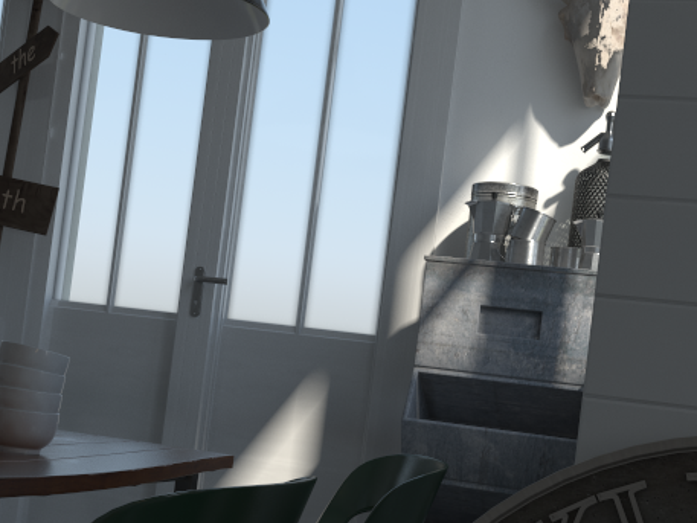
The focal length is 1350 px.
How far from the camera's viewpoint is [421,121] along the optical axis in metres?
4.56

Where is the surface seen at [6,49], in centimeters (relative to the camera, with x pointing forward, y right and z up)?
(499, -127, 79)

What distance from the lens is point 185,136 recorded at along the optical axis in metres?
4.85

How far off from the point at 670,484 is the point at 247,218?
2978 millimetres

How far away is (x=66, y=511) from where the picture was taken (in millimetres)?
4776

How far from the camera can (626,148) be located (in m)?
2.05

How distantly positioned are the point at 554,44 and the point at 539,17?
0.35 ft

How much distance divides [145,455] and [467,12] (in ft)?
7.27

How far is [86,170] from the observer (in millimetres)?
4930

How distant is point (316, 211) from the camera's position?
4683 millimetres

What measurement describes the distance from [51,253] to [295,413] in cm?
109

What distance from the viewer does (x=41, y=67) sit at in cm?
494

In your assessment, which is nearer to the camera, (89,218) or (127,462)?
(127,462)

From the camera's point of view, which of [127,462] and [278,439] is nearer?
[127,462]

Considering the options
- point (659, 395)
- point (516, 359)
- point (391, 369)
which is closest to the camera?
point (659, 395)

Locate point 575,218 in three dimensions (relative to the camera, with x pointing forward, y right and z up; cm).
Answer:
(423, 69, 13)

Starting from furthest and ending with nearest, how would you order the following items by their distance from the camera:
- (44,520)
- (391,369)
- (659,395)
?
1. (44,520)
2. (391,369)
3. (659,395)

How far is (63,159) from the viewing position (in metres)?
4.90

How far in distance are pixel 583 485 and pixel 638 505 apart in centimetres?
8

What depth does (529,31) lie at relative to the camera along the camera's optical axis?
178 inches

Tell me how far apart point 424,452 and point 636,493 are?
1845 millimetres

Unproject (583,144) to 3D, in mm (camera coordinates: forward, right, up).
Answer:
(4431, 742, 371)

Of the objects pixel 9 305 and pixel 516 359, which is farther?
pixel 9 305
